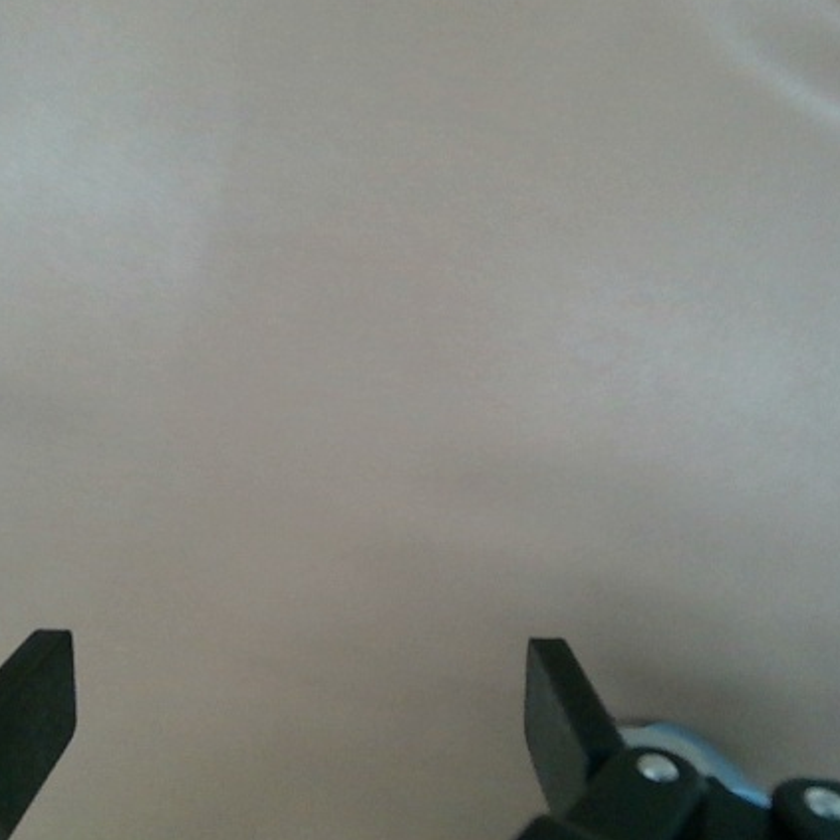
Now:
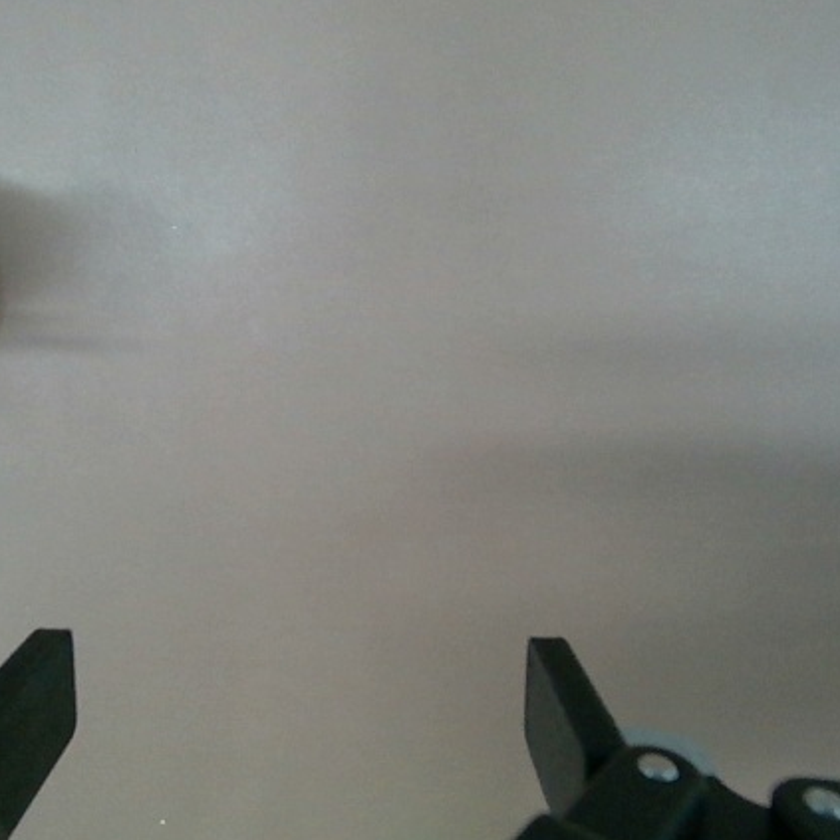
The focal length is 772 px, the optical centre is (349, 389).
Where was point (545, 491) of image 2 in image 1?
[241, 541]
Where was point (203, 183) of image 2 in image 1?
out of view
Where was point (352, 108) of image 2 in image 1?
[151, 96]
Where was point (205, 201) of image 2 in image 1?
out of view
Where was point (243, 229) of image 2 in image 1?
[6, 181]
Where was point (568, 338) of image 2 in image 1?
[304, 392]
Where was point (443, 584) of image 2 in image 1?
[112, 608]
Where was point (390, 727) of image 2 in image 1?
hidden
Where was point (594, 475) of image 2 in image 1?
[295, 539]
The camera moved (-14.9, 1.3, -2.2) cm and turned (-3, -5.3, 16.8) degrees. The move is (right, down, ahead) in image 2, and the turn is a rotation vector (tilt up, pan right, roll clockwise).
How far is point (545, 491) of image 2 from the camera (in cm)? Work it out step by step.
Same point in image 1: (241, 541)
Lens distortion: small
With the camera's turn undone = (241, 541) rotated by (3, 5.3, -16.8) degrees = (355, 513)
Parallax in x = 355 - 545 = -190 px
Pixels from centre = 355 - 349 = 6 px
Depth = (focal length · move right - pixels from centre · move ahead) / parallax = (772 · (-14.9) - 6 · (-2.2)) / (-190) = (-11502.8 - (-13.2)) / (-190) = -11489.6 / (-190) = 60.5 cm
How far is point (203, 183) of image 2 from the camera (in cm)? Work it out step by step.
Same point in image 1: out of view, so can't triangulate
Depth by eye ≈ 57.2 cm
